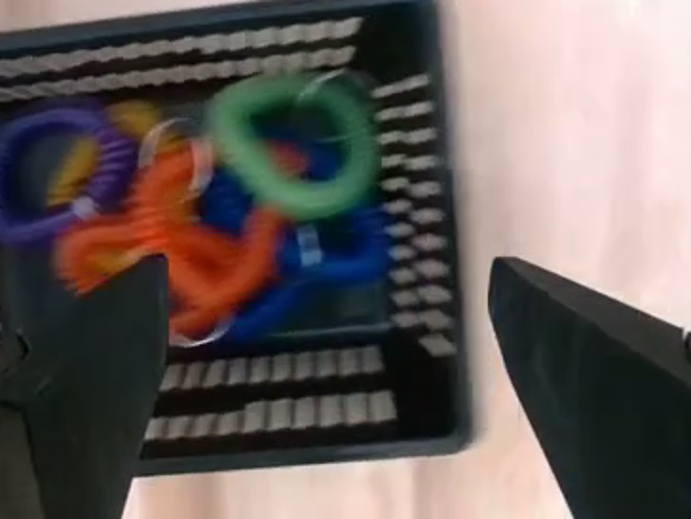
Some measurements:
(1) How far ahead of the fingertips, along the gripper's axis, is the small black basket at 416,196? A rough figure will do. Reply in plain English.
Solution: The approach-axis offset between the TCP and the small black basket at 416,196 is 7 centimeters.
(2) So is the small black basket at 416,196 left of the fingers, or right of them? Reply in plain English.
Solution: From the hand's current position, the small black basket at 416,196 is to the right.
